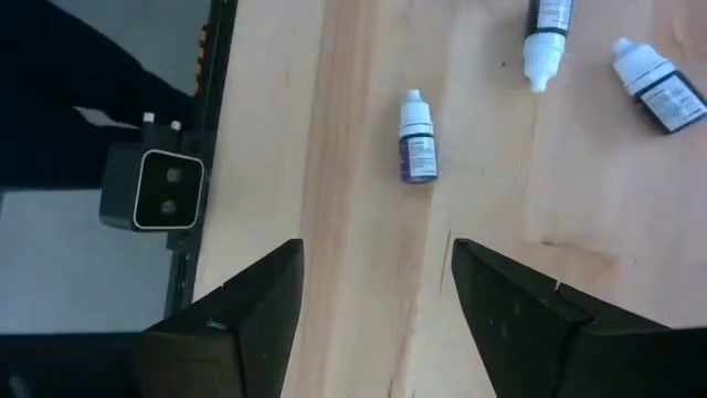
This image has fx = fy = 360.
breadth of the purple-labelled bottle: 18 millimeters
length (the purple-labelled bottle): 50 millimeters
